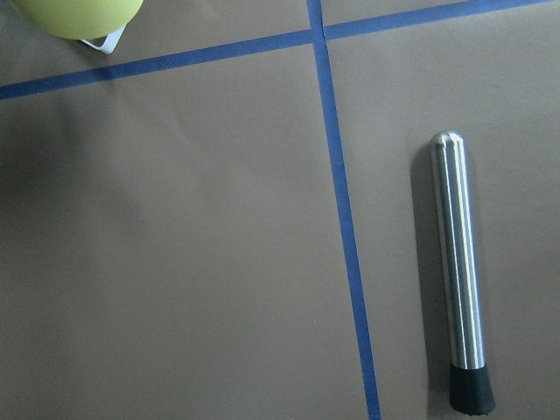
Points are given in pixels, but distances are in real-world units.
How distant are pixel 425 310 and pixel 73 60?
0.327 m

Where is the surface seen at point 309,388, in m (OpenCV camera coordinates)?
(0.023, 0.142, 0.328)

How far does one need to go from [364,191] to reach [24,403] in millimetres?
329

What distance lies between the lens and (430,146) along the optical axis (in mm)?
294

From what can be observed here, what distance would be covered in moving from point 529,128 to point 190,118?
25.1 centimetres

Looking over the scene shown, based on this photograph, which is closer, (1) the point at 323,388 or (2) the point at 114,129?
(2) the point at 114,129

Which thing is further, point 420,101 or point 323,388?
point 323,388

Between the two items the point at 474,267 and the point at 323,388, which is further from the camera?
the point at 323,388

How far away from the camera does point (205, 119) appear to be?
0.304 meters

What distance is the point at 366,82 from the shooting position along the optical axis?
0.976 feet

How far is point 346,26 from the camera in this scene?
293 millimetres

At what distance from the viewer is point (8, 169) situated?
1.025 ft

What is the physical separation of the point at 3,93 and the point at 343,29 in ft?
0.847

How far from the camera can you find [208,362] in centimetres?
32.8

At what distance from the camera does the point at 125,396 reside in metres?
0.334

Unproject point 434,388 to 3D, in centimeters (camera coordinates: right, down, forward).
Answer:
(12.3, 14.1, 32.5)

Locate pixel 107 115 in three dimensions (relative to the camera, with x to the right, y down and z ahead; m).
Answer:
(-0.130, -0.073, 0.306)

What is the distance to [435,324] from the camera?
319mm

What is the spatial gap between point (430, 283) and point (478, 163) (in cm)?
9.8

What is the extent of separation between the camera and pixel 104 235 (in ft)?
1.041

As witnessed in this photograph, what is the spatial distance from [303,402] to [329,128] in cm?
22.0
